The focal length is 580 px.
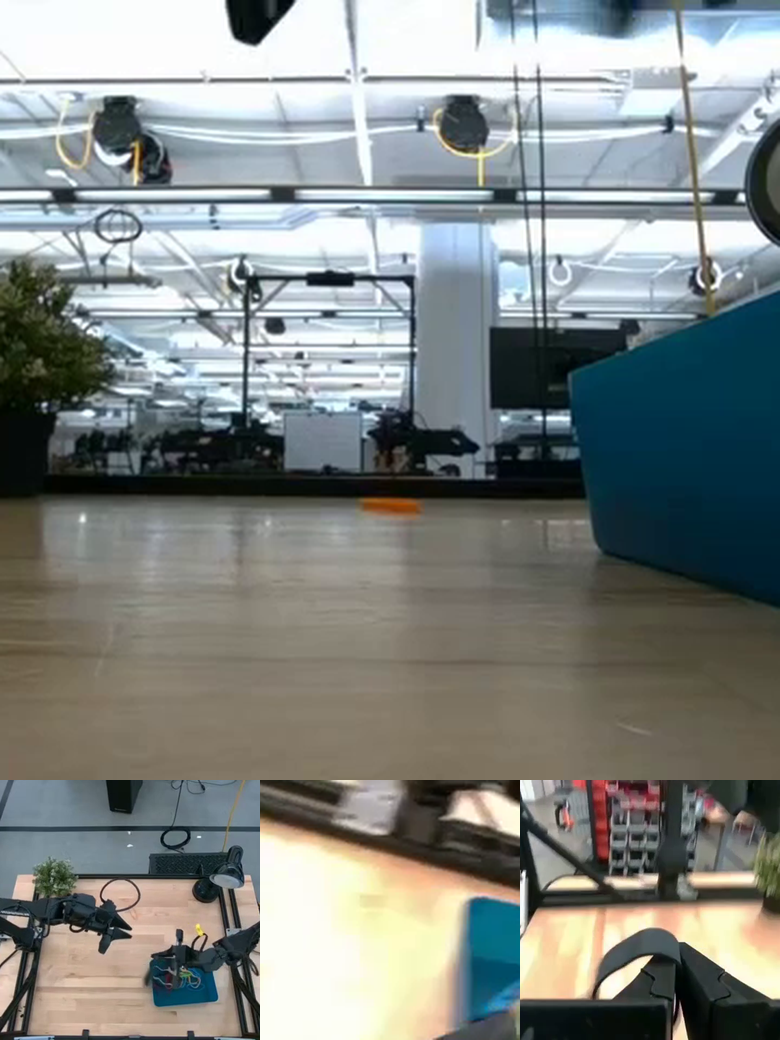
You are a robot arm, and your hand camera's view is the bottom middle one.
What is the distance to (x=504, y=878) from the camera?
62.2cm

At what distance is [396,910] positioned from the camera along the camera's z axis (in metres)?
0.57

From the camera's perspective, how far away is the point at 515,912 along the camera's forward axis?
505mm

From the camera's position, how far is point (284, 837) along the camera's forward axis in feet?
2.02

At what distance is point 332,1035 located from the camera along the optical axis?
1.506 ft

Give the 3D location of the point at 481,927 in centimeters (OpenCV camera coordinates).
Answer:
(8.3, 1.5, 51.9)

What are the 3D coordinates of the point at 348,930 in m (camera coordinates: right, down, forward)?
(-0.034, 0.019, 0.540)

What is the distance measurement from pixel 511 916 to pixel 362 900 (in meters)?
0.15

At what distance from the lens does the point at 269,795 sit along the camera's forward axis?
63.8 centimetres

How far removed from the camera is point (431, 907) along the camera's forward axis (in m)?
0.58

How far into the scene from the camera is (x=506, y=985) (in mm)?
524

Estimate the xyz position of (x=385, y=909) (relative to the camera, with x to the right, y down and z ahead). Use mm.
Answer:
(-2, -1, 569)

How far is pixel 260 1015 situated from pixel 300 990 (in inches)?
1.43

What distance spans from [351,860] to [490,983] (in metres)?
0.19

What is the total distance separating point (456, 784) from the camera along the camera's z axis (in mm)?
588
